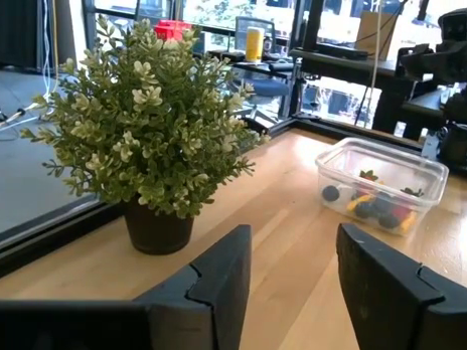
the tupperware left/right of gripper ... right
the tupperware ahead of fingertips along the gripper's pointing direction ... 0.296 metres
